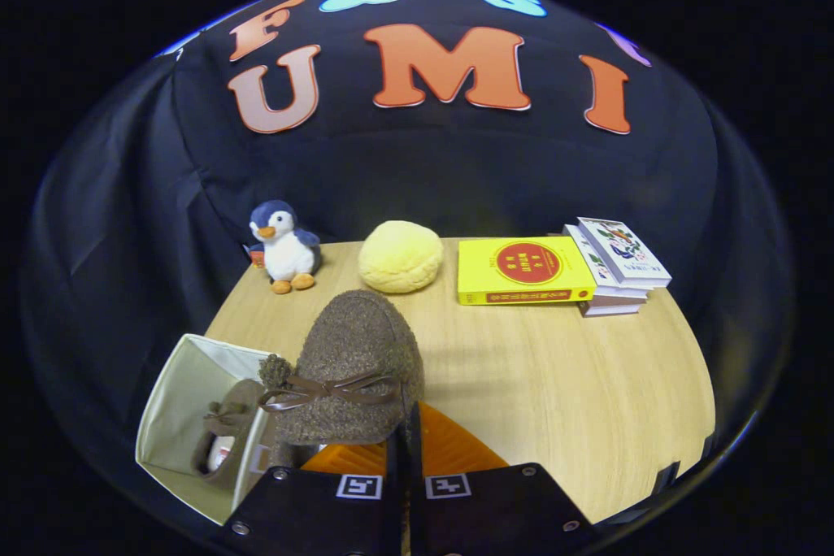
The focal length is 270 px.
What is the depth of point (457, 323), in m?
0.46
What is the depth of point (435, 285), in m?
0.53
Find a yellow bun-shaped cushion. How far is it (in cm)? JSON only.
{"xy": [400, 254], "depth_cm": 46.8}
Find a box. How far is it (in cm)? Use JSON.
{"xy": [208, 364], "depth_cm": 31.1}
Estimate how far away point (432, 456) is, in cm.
8.5
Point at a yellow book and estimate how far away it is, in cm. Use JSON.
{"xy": [515, 271], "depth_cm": 47.0}
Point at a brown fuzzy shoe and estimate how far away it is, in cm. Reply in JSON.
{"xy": [338, 398], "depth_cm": 11.6}
